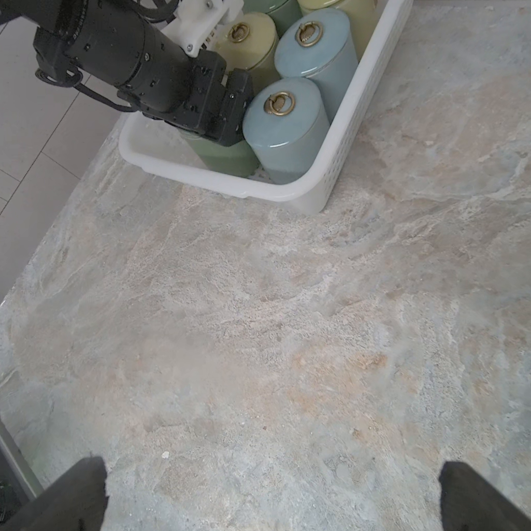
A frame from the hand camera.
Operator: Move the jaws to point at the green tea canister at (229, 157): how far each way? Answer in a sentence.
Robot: Shift it 5.1 centimetres to the left and 1.9 centimetres up.
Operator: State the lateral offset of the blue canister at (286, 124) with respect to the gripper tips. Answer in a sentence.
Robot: My estimate is 1.2 centimetres to the right.
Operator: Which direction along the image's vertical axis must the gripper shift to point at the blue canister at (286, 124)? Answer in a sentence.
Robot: Go up to aim at the blue canister at (286, 124).
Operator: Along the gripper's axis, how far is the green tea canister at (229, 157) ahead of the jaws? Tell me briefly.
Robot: Approximately 35.3 centimetres.
